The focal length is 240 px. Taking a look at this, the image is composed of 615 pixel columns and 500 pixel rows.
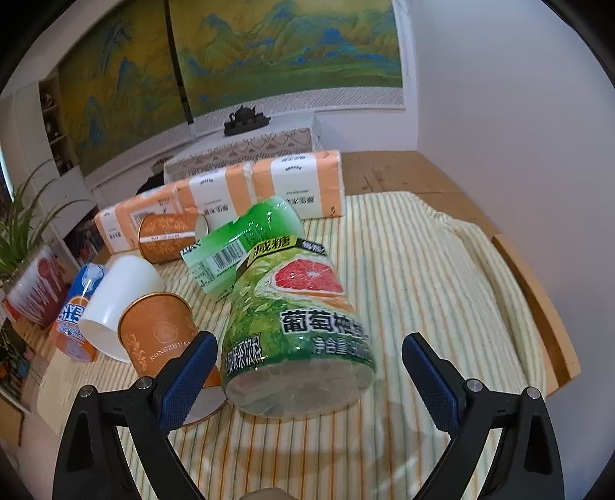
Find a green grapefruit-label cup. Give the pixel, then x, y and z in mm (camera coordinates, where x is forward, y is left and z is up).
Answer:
[300, 327], at (99, 3, -26)

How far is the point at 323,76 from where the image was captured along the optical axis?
1156 mm

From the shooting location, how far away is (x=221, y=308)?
0.223 metres

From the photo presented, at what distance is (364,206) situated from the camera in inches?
12.69

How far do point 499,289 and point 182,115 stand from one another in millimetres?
1913

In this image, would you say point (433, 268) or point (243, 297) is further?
point (433, 268)

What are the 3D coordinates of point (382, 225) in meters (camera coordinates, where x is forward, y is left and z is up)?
(0.283, -0.092, 0.051)

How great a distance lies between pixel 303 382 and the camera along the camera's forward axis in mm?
103

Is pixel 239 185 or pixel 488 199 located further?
pixel 488 199

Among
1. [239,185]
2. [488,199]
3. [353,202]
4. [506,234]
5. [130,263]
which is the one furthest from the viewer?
[488,199]

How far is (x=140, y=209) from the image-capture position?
0.296 metres

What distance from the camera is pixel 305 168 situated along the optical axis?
0.874 ft

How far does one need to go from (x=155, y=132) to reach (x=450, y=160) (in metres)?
2.031

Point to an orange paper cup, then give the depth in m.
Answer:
(162, 331), 0.135 m

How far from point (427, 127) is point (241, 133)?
3.707 ft

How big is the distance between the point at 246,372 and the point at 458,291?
19.9 centimetres

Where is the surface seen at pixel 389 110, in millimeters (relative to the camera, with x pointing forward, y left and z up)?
(1283, -547, 1053)

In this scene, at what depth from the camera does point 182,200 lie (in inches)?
11.59

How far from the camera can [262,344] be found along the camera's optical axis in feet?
0.316
